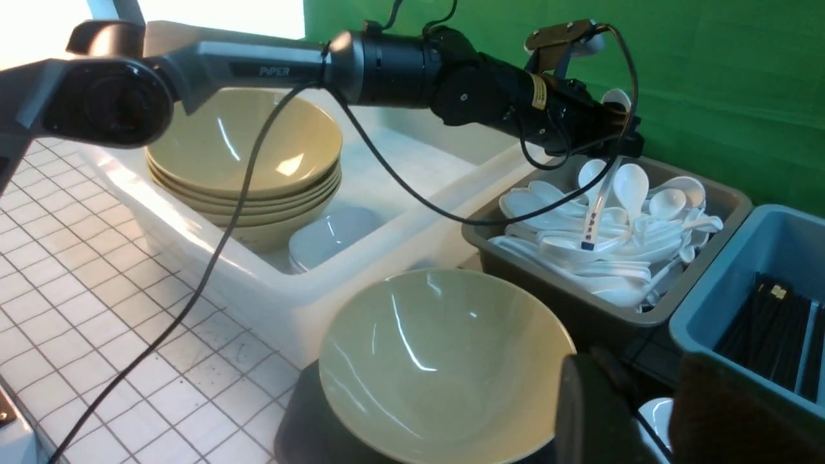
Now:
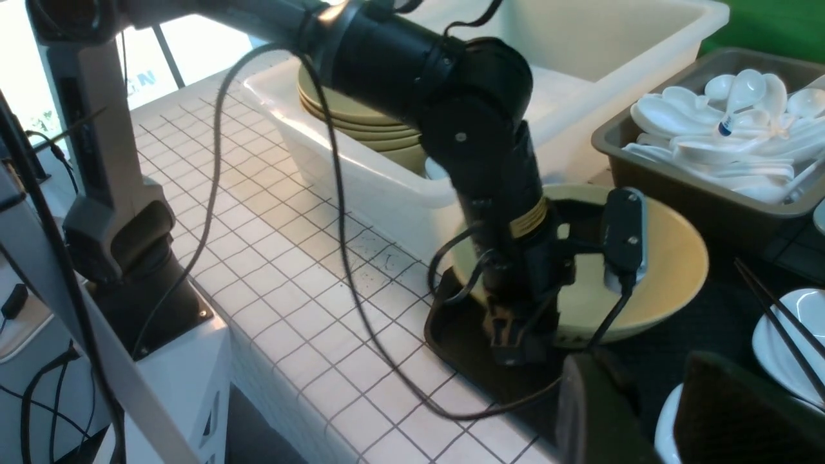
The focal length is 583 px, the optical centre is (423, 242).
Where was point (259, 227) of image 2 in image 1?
[88, 303]
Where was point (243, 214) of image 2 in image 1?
[70, 287]
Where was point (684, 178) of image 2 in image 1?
[548, 277]
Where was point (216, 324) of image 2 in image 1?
[19, 430]
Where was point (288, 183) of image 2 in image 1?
[130, 249]
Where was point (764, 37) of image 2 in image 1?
hidden
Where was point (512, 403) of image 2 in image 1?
out of view
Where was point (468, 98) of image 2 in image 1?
moved
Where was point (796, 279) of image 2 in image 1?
[651, 382]
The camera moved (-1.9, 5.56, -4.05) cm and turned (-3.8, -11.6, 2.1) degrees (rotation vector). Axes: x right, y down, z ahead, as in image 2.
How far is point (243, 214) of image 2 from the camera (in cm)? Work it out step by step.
In image 1: (70, 287)
Lens distortion: small
Without the rotation = (70, 287) rotated by (3.8, 11.6, -2.1) degrees = (217, 255)
Shift in y = 255 − 214 = 41 px
Pixels from centre = 255 − 242 = 13 px
Depth = (focal length × move down − pixels from centre × move ahead) ÷ shift = (583 × 5.56 − 13 × (-4.05)) ÷ 41 = (3241.48 − (-52.65)) ÷ 41 = 3294.13 ÷ 41 = 80.3 cm
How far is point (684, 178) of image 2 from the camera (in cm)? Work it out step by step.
In image 1: (548, 277)
Lens distortion: small
Without the rotation = (548, 277) rotated by (3.8, 11.6, -2.1) degrees = (679, 232)
Shift in y = 232 − 178 = 54 px
Pixels from centre = 232 − 242 = -10 px
Depth = (focal length × move down − pixels from centre × move ahead) ÷ shift = (583 × 5.56 − (-10) × (-4.05)) ÷ 54 = (3241.48 − 40.5) ÷ 54 = 3200.98 ÷ 54 = 59.3 cm
